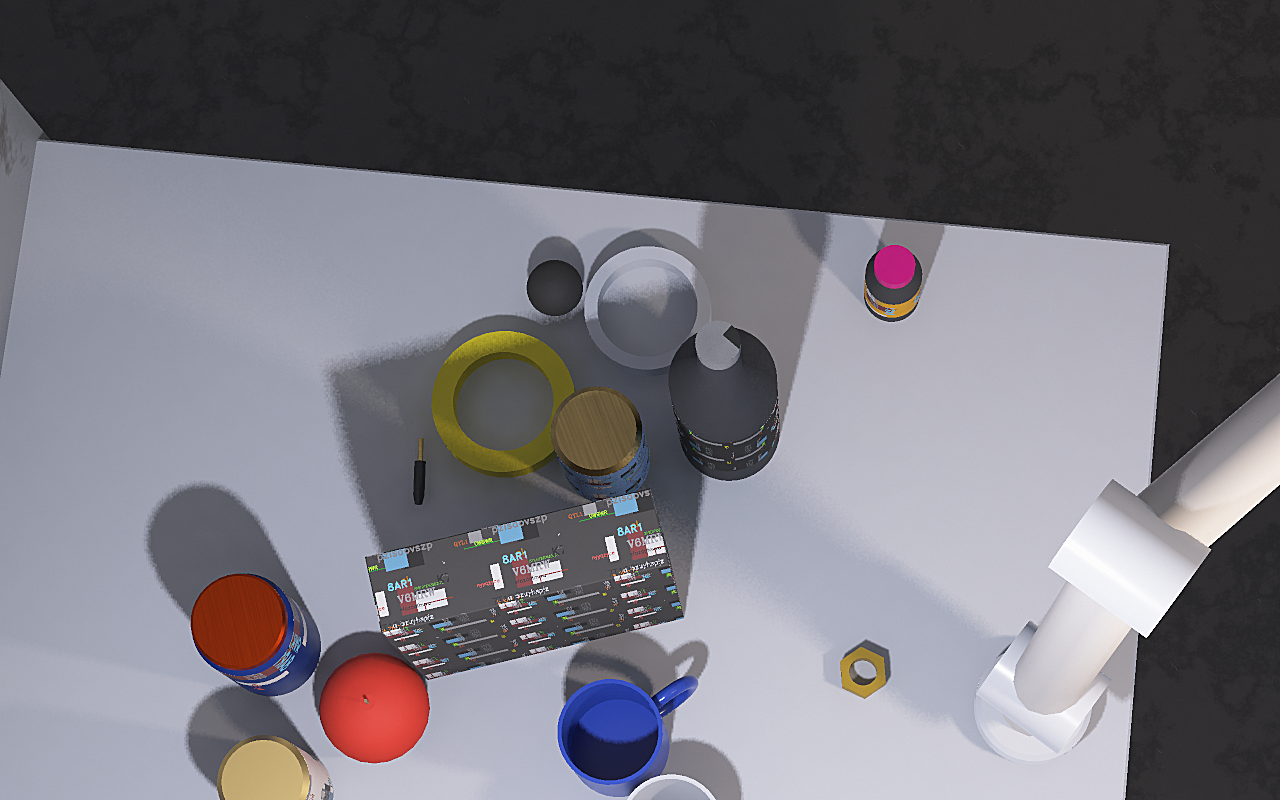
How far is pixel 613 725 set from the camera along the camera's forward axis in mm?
2333

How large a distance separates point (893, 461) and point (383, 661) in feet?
1.347

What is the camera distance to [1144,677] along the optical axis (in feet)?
9.880

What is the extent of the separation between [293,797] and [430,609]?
0.210 m

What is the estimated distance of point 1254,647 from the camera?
3.012 meters

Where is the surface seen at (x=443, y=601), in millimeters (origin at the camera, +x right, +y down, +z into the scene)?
(-131, 134, 2101)

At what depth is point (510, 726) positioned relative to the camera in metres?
2.341

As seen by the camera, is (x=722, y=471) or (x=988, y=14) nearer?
(x=722, y=471)

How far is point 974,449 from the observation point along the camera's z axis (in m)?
2.366

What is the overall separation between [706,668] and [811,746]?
0.318 feet

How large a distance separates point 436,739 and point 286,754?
154mm

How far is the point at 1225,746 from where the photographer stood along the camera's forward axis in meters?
2.994

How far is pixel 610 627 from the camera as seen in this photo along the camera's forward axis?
2.309 metres

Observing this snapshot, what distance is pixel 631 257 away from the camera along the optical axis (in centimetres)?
238.6

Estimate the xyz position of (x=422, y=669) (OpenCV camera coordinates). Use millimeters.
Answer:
(-158, 196, 2294)

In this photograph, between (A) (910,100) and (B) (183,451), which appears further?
(A) (910,100)

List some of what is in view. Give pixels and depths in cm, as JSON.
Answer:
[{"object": "box", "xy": [526, 586], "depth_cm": 210.0}]

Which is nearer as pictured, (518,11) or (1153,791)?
(1153,791)
